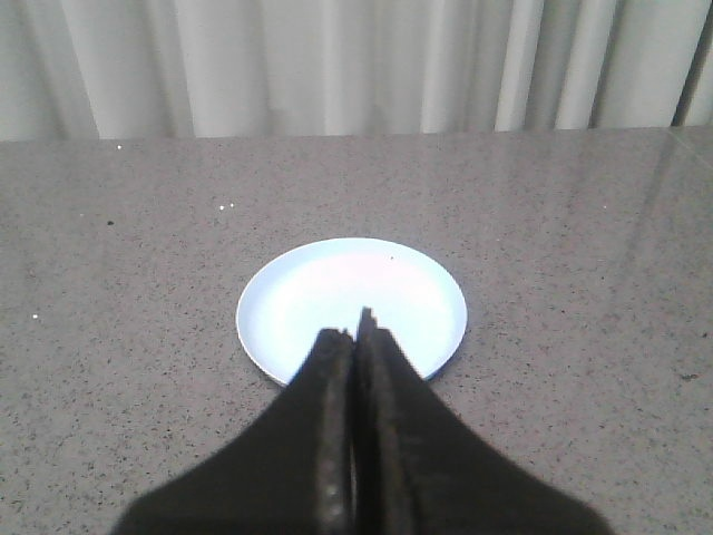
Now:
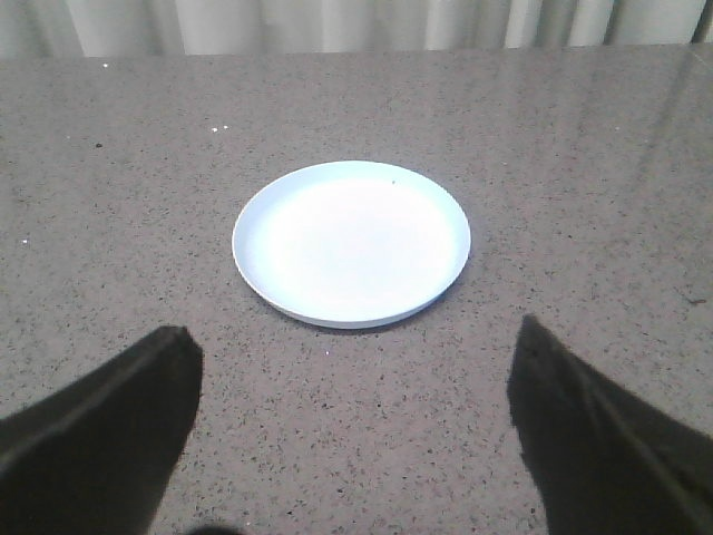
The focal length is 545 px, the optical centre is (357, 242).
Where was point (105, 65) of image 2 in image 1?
[119, 147]
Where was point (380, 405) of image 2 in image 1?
hidden
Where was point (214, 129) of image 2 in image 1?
[221, 207]
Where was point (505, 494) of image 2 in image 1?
out of view
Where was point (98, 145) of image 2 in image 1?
[110, 223]
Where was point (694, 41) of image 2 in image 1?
[674, 124]
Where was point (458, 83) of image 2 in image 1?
[452, 163]
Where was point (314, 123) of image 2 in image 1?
[316, 201]
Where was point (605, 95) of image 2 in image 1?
[592, 175]
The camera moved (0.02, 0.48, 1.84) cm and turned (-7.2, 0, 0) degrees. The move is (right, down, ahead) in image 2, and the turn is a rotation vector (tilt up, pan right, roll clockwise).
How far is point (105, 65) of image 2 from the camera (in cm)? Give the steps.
In image 1: (119, 147)
Lens distortion: small
Without the rotation = (119, 147) rotated by (7.2, 0, 0) degrees = (112, 74)
Disparity in y = 74 − 65 = 9 px, too small to triangulate
Depth ≈ 68.9 cm
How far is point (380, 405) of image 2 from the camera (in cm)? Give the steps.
In image 1: hidden, so can't triangulate
Depth ≈ 33.4 cm
